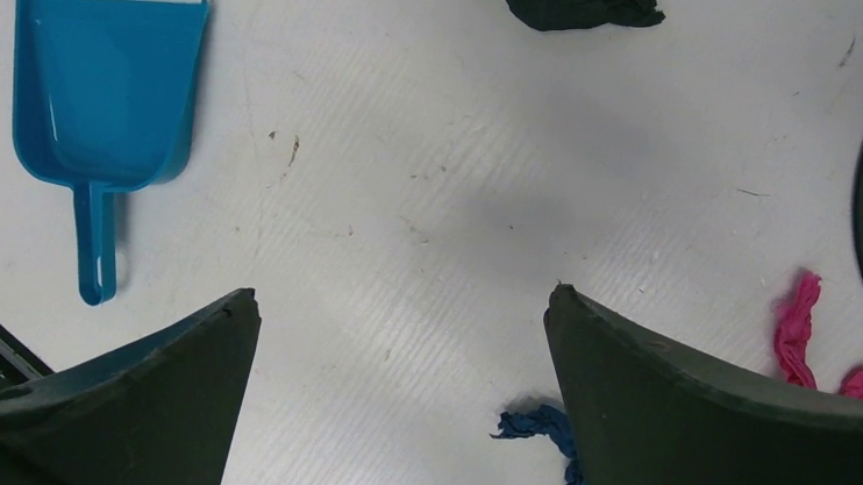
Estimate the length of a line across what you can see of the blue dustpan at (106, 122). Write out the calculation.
Real span: about 18.5 cm
Edge pixels: (99, 303), (112, 0)
Span in the image = sqrt((112 - 99)^2 + (303 - 0)^2) = 303 px
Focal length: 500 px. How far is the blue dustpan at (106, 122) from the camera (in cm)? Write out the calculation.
Depth = focal length * real span / span in the image = 500 * 18.5 / 303 = 30.5 cm
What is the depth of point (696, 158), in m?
0.234
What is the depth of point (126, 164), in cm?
31.2
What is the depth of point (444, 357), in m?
0.278
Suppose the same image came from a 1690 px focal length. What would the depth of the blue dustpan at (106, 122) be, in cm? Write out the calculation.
Depth = focal length * real span / span in the image = 1690 * 18.5 / 303 = 103.2 cm
